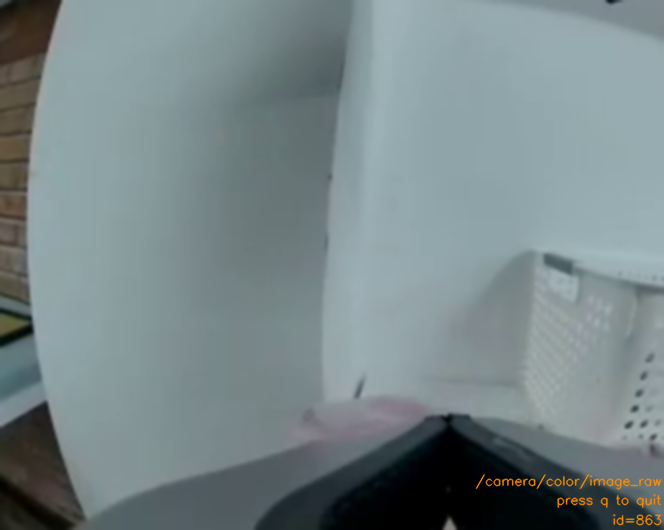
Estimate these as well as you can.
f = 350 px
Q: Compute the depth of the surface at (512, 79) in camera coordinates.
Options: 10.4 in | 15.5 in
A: 15.5 in
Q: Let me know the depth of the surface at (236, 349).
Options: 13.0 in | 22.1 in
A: 13.0 in
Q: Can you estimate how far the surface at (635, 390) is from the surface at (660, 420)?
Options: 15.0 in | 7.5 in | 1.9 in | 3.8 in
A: 1.9 in
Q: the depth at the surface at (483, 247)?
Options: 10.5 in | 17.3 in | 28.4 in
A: 17.3 in
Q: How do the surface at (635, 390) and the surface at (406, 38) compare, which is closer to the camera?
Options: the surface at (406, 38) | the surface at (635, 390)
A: the surface at (635, 390)
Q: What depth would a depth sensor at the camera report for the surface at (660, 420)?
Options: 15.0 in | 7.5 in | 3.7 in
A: 7.5 in
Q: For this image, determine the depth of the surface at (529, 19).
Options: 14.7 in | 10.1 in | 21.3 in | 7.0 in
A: 14.7 in
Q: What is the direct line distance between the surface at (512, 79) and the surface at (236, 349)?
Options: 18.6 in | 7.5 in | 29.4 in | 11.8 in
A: 18.6 in
